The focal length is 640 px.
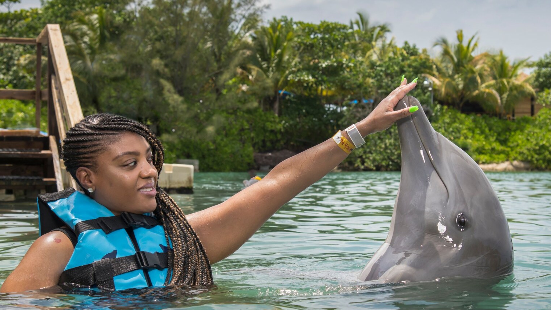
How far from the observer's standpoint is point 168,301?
2576 mm

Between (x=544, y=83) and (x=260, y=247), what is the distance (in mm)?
31714

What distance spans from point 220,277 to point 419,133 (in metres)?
1.40

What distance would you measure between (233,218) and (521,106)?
34.6 metres

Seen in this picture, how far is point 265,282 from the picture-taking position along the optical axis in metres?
3.36

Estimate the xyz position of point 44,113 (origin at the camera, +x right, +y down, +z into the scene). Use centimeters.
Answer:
(-903, -161, 2539)

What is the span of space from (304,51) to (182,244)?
1130 inches

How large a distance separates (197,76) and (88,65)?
432 cm

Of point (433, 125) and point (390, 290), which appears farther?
point (433, 125)

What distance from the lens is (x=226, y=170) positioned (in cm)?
2605

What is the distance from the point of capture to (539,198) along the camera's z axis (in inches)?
399

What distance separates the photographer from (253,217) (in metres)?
2.76

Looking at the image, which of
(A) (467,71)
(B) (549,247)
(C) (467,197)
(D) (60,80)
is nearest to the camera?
(C) (467,197)

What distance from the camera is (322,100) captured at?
1206 inches

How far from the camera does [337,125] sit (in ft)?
97.7

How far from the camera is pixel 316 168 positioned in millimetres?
2747

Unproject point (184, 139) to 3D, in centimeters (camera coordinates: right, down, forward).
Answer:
(-368, -63, 2622)

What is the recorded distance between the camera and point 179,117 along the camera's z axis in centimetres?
2517

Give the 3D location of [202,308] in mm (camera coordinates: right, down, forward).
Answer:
(-290, 613, 2573)

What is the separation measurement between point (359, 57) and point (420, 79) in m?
4.51

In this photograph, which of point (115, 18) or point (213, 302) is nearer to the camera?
point (213, 302)

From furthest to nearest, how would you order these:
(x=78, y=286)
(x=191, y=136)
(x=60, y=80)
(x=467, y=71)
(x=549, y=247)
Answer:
(x=467, y=71), (x=191, y=136), (x=60, y=80), (x=549, y=247), (x=78, y=286)

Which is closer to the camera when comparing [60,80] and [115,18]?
[60,80]
